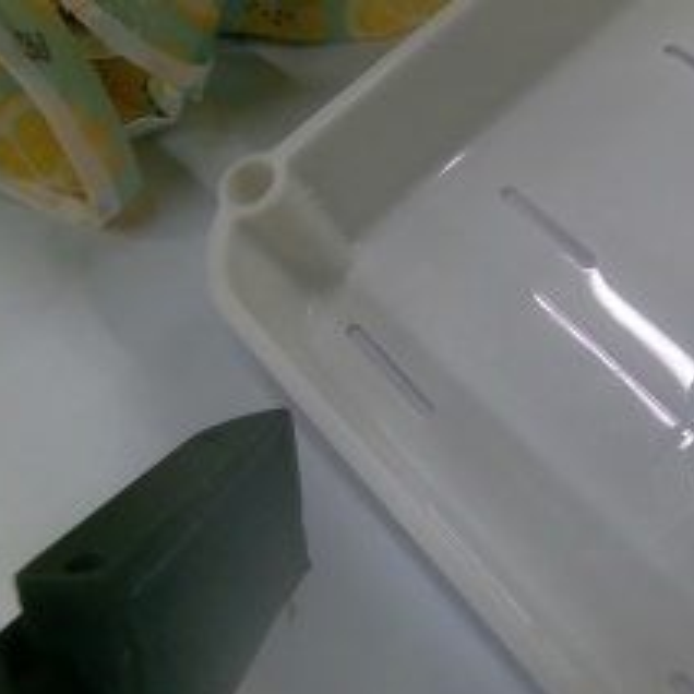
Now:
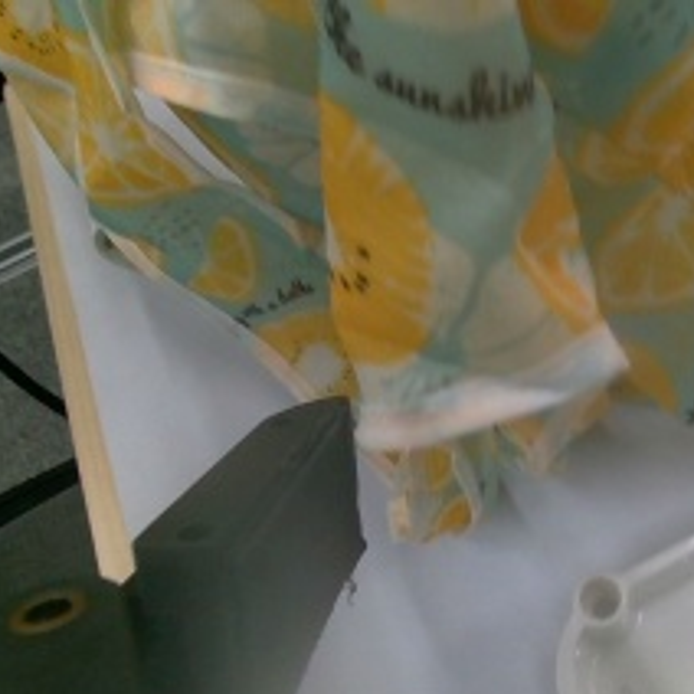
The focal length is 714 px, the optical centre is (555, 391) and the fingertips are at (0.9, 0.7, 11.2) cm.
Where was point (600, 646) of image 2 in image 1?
[310, 281]
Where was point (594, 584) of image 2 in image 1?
[241, 171]
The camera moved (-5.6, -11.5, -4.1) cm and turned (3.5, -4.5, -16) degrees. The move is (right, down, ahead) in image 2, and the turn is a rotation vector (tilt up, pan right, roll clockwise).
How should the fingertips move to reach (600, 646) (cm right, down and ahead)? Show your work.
Match in image 1: (310, 281)
Lens distortion: small
Corrected for the turn = (310, 281) rotated by (-3.5, 4.5, 16) degrees = (405, 273)
Shift in y = 273 − 646 = -373 px
Pixels from centre = 273 − 391 = -118 px
Depth = (focal length × move down − pixels from centre × move ahead) / shift = (714 × (-11.5) − (-118) × (-4.1)) / (-373) = (-8211 − 483.8) / (-373) = -8694.8 / (-373) = 23.3 cm
Right of the camera = (x − centre x) × depth / focal length = (600 − 555) × 23.3 / 714 = 1.5 cm
Down from the camera = (y − centre y) × depth / focal length = (646 − 391) × 23.3 / 714 = 8.3 cm
Offset = (right, down, depth) − fingertips = (1.5, 8.3, 23.3) − (0.9, 0.7, 11.2) = (0.6, 7.6, 12.1) cm
Between the fingers? no
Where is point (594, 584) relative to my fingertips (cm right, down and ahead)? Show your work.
Match in image 1: (241, 171)
Lens distortion: small
Corrected for the turn = (241, 171) rotated by (-3.5, 4.5, 16) degrees = (373, 156)
Shift in y = 156 − 584 = -428 px
Pixels from centre = 156 − 391 = -235 px
Depth = (focal length × move down − pixels from centre × move ahead) / shift = (714 × (-11.5) − (-235) × (-4.1)) / (-428) = (-8211 − 963.5) / (-428) = -9174.5 / (-428) = 21.4 cm
Right of the camera = (x − centre x) × depth / focal length = (594 − 555) × 21.4 / 714 = 1.2 cm
Down from the camera = (y − centre y) × depth / focal length = (584 − 391) × 21.4 / 714 = 5.8 cm
Offset = (right, down, depth) − fingertips = (1.2, 5.8, 21.4) − (0.9, 0.7, 11.2) = (0.3, 5.1, 10.2) cm
Between the fingers? no
